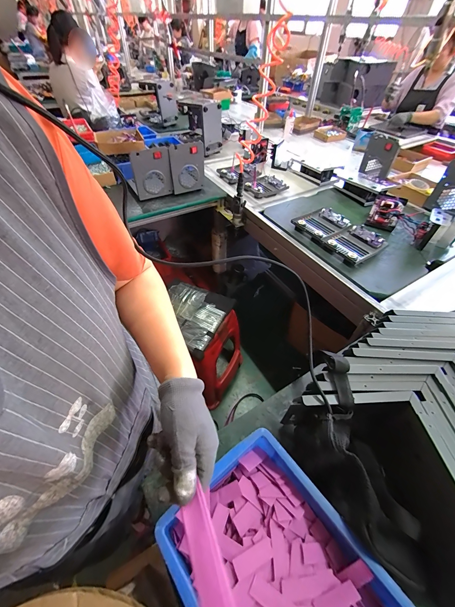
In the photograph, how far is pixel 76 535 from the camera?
314 millimetres

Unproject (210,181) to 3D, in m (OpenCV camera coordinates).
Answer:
(-0.083, -0.597, 1.211)

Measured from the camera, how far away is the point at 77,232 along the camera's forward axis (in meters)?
0.225

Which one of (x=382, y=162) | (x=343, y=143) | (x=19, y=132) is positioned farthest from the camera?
(x=343, y=143)

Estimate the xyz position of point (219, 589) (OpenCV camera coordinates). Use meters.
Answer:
(-0.007, 0.229, 0.198)

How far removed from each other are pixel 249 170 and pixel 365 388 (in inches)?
45.87

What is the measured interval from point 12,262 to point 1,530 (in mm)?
234

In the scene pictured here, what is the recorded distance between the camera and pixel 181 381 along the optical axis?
0.291 m

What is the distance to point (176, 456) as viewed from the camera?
10.03 inches

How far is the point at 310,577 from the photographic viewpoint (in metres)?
0.323

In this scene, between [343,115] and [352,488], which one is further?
[343,115]

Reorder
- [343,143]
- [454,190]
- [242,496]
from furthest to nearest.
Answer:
[343,143] → [454,190] → [242,496]

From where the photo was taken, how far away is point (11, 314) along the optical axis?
0.178 meters

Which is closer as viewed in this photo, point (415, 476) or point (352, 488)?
point (352, 488)

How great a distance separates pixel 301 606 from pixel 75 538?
0.957 feet

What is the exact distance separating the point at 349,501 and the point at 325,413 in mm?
109

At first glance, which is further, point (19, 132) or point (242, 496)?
point (242, 496)

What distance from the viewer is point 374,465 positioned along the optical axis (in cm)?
37.5

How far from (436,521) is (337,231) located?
79.9 cm

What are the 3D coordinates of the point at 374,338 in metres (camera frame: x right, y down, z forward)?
(0.264, 0.063, 0.446)

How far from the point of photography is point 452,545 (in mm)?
351

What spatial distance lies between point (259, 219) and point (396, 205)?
491 mm

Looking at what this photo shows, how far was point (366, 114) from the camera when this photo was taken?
2.099 metres
